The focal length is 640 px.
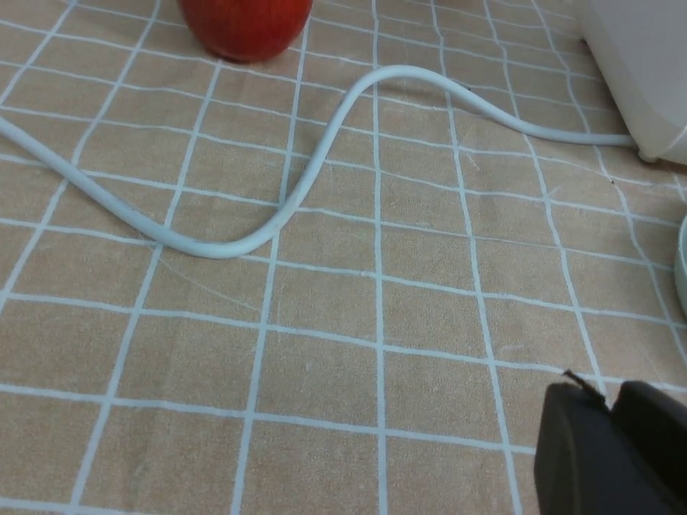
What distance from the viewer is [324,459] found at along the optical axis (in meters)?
0.212

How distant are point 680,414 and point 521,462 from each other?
0.463 ft

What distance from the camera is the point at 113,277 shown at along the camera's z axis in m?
0.241

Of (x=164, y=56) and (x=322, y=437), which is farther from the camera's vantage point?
(x=164, y=56)

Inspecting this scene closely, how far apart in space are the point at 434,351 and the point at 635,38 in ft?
0.941

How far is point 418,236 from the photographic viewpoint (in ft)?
1.011

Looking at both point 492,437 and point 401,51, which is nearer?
point 492,437

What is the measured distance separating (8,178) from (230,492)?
157mm

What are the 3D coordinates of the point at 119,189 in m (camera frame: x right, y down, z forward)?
(-0.094, -0.029, 0.276)

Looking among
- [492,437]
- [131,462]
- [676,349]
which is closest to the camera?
[131,462]

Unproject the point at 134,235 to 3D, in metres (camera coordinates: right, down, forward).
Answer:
(-0.083, -0.009, 0.259)

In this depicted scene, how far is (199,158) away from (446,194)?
0.127 meters

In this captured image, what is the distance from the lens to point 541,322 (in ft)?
0.949

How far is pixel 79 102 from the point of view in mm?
310

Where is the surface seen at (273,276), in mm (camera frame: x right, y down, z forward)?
(-29, 8, 264)

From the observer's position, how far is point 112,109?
313mm

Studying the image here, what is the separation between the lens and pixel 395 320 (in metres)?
0.265

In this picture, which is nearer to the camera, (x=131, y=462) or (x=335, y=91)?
(x=131, y=462)

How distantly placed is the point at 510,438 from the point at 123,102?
23.6 cm

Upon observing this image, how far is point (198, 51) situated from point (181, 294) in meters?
0.184

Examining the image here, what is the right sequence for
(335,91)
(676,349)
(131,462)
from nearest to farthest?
(131,462), (676,349), (335,91)

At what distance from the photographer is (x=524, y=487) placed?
22.6cm

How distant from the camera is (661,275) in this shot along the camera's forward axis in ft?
1.116
